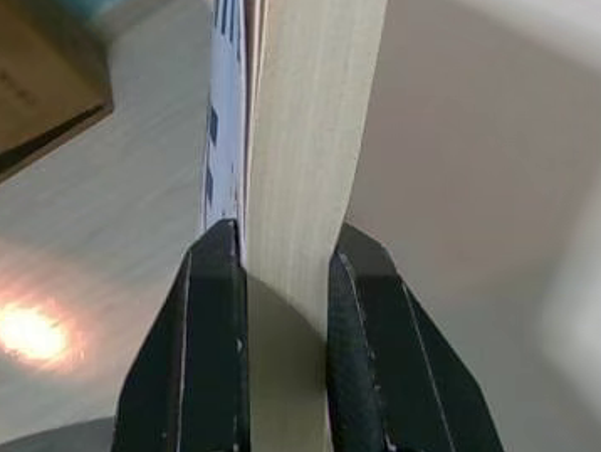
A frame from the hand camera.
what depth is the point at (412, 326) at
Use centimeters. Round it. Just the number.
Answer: 8
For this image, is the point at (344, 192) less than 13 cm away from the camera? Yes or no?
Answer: yes
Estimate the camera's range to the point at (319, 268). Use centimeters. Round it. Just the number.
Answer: 9
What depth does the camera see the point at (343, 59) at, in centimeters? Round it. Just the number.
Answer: 8
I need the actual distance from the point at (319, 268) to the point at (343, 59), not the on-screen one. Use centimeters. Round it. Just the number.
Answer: 3
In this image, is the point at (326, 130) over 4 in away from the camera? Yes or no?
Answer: no
